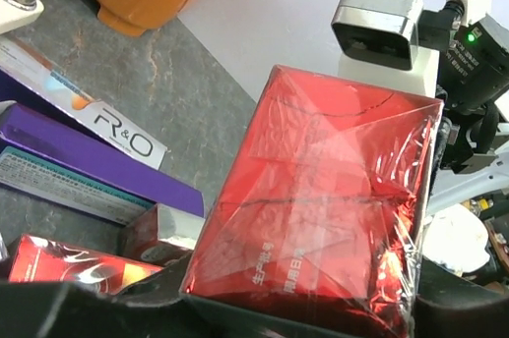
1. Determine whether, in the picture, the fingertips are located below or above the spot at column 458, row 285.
above
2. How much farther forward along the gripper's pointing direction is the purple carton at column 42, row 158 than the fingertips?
11.1 centimetres
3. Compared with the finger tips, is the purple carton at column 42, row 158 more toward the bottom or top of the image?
top
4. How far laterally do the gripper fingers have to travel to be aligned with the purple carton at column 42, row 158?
20.5 centimetres left
